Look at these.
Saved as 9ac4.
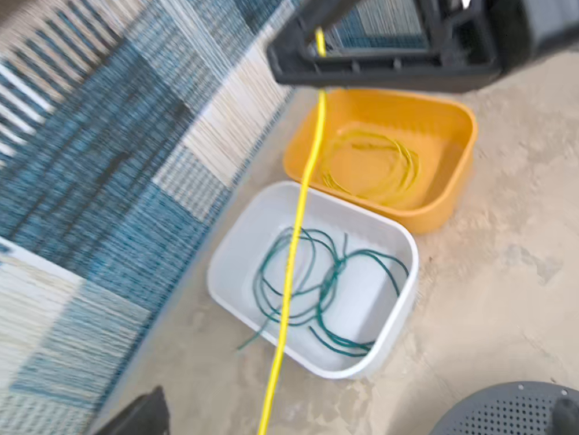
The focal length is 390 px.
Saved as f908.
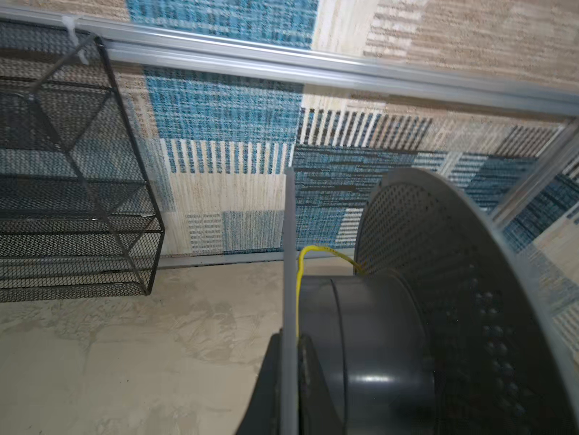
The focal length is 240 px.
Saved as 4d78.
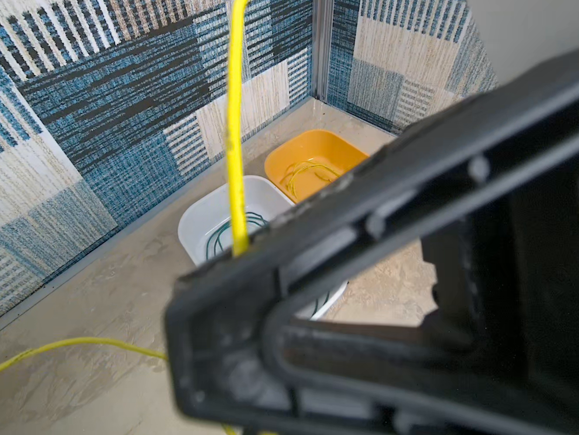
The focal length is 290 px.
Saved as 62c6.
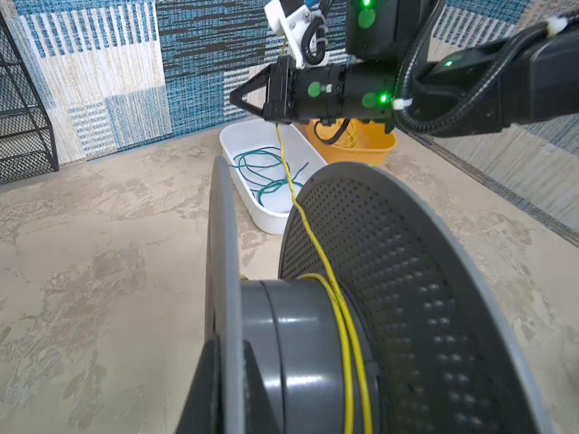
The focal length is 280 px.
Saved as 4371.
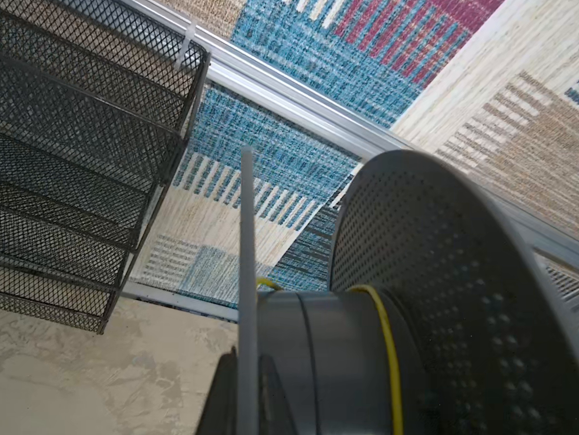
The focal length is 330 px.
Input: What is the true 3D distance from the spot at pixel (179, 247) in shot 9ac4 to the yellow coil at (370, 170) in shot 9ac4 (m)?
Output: 0.314 metres
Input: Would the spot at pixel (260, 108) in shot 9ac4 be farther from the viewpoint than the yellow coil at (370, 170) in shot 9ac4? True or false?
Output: true
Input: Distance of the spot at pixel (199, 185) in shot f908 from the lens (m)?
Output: 0.445 metres
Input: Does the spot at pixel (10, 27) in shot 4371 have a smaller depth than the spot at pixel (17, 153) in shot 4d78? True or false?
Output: true
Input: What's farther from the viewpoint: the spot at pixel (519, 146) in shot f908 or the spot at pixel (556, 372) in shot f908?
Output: the spot at pixel (519, 146) in shot f908
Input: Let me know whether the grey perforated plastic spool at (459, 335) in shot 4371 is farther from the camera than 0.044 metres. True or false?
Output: true
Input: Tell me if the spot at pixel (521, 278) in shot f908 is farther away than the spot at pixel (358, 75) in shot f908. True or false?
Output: false
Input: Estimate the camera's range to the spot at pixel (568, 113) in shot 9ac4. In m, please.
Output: 0.441 metres
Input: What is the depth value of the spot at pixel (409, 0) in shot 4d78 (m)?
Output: 0.518 metres
